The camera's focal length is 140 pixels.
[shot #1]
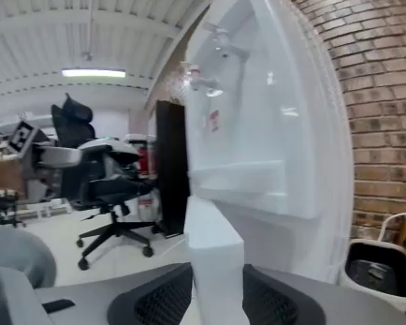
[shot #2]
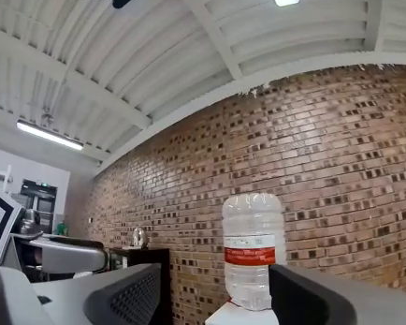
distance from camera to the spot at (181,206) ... 1.236 m
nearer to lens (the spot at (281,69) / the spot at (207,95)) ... The spot at (281,69)
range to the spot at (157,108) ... 2.112 m
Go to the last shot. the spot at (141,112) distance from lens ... 2.151 m
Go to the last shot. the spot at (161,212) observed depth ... 1.347 m
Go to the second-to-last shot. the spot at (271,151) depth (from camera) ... 0.156 m
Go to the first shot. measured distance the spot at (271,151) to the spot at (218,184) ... 0.094 m
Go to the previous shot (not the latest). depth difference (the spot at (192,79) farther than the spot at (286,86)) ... 0.173 m
